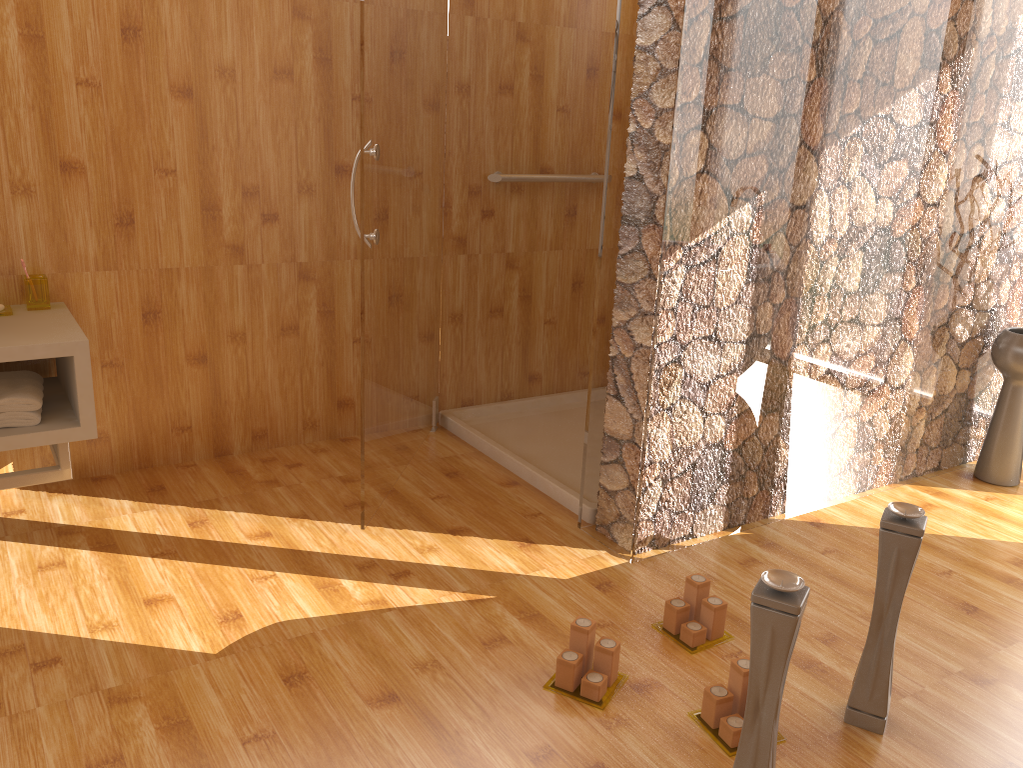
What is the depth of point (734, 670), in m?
1.717
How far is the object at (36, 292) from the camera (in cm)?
254.0
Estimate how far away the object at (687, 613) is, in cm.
211.2
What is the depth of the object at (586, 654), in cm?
190.1
